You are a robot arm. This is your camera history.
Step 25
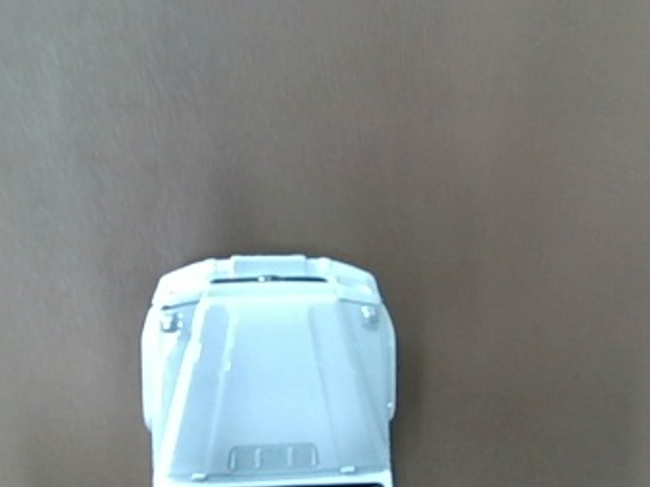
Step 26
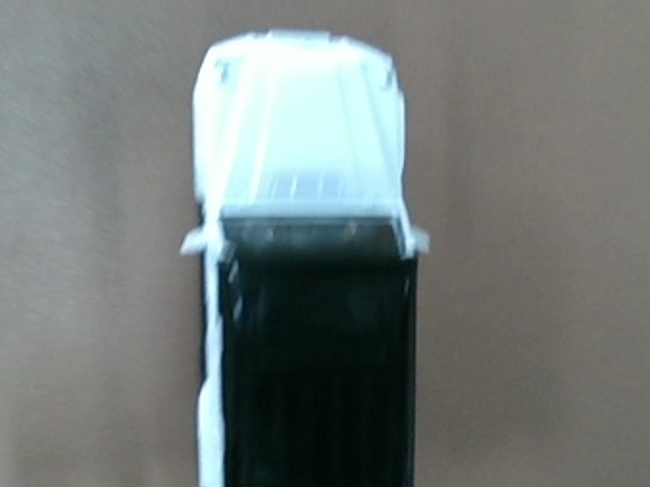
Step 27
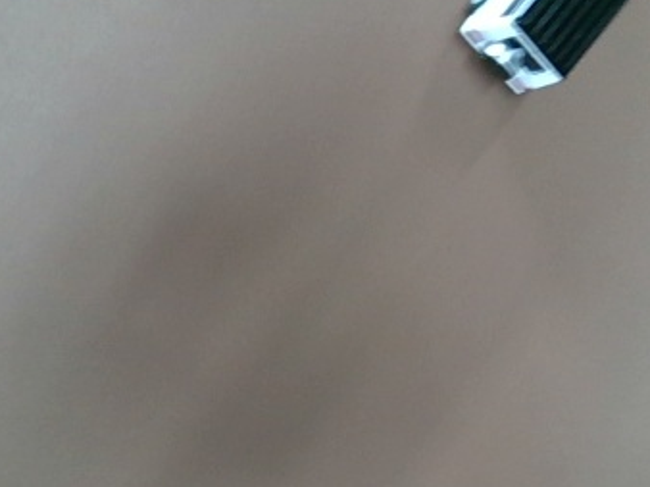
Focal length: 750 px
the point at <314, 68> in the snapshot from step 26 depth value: 165mm
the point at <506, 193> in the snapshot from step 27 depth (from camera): 425mm
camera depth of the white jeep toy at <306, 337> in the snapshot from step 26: 144mm
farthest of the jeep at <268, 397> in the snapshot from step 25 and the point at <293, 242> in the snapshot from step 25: The point at <293, 242> in the snapshot from step 25
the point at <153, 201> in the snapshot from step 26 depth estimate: 193mm
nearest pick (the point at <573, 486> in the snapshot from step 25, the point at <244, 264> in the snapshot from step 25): The point at <244, 264> in the snapshot from step 25
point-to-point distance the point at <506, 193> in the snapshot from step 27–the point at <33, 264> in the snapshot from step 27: 256mm
